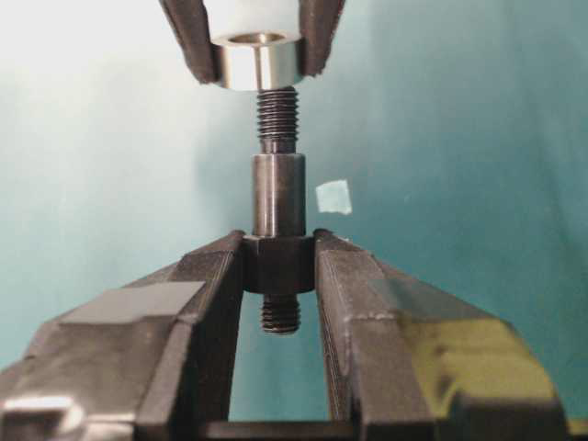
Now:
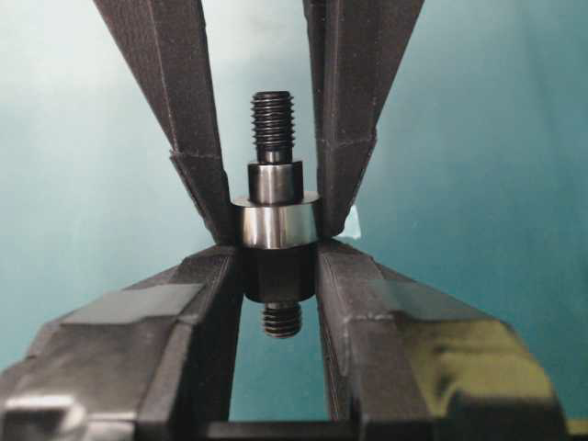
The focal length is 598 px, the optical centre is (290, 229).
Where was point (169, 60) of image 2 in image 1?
moved
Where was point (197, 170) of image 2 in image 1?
moved
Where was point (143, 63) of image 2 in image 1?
moved
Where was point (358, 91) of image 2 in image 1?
moved
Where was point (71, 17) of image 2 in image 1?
out of view
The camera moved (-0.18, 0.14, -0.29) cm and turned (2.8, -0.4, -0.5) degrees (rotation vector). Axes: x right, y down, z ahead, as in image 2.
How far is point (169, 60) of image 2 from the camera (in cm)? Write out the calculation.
In image 1: it moved, so can't triangulate
Estimated depth ≈ 9.8 cm
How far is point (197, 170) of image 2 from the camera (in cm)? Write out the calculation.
In image 1: it moved, so can't triangulate
Estimated depth ≈ 11.2 cm
